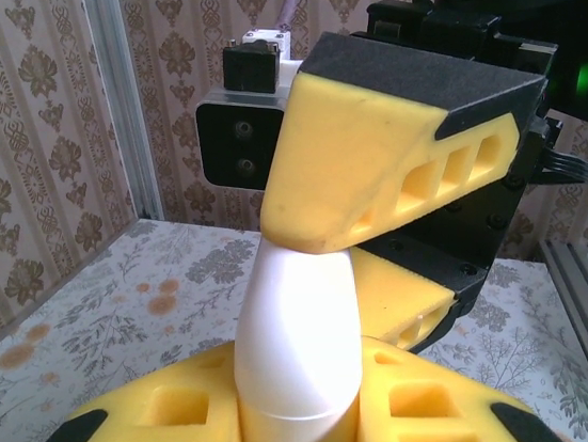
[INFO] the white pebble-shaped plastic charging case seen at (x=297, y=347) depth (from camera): 0.066 m.
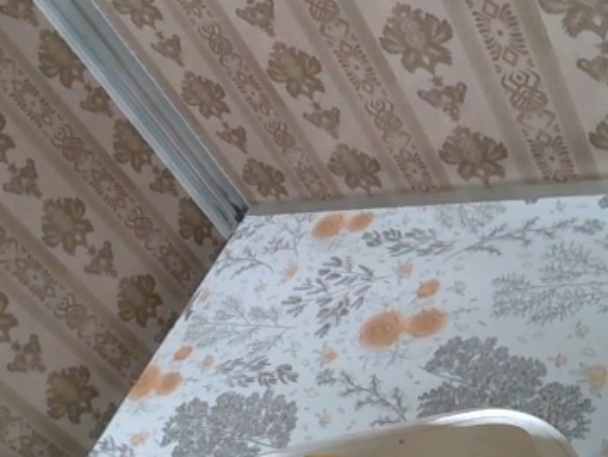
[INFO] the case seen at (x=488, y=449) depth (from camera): 0.101 m.
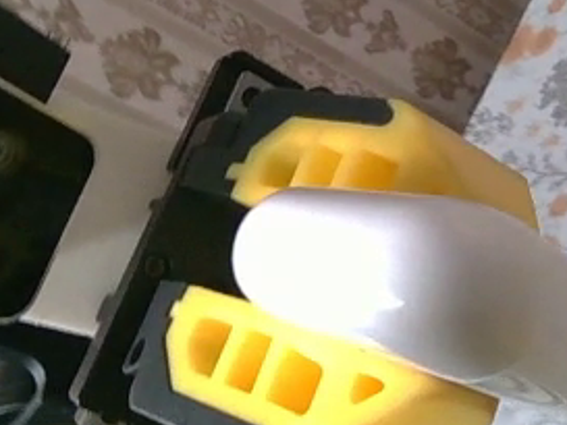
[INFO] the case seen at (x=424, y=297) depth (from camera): 0.095 m.
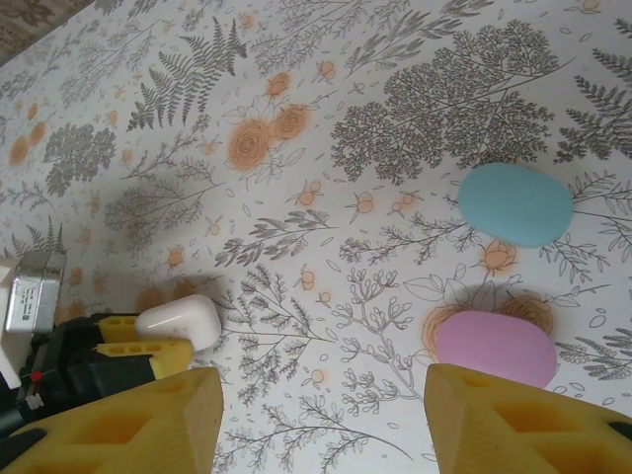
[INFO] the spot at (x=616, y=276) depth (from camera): 0.205 m.
